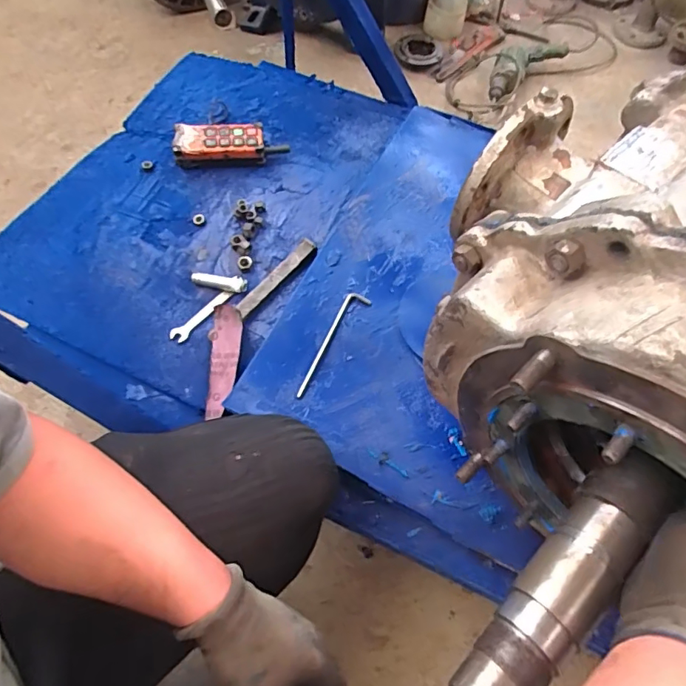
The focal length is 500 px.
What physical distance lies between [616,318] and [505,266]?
0.370 feet

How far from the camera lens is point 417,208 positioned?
2.802 ft

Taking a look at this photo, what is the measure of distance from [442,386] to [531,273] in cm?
16.4

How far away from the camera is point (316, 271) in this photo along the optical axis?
769 millimetres

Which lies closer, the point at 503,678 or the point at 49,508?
the point at 503,678

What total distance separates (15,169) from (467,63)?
124.4cm

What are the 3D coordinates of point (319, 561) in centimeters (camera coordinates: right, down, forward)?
(-3.7, 34.7, 82.3)

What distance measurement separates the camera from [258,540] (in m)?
0.491

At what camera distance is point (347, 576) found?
82.0 centimetres

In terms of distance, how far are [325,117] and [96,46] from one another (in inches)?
36.12

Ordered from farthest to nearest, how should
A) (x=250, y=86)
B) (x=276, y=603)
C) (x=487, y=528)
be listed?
(x=250, y=86)
(x=487, y=528)
(x=276, y=603)

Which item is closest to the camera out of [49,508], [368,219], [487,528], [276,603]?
[49,508]

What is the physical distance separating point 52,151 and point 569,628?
1373 mm

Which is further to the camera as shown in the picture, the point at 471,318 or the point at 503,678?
the point at 471,318

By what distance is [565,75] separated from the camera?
136.9cm

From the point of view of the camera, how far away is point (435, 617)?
0.790 metres

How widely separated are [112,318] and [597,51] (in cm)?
154.2

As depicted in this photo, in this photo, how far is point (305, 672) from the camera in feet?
1.369

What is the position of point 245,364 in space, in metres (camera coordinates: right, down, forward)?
(-0.140, 0.030, 0.725)

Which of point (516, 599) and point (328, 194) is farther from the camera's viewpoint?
point (328, 194)

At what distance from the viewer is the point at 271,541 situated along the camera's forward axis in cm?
49.9

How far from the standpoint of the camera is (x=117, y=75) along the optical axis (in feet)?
4.321

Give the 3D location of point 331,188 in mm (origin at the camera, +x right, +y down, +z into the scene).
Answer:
(-20, -279, 884)
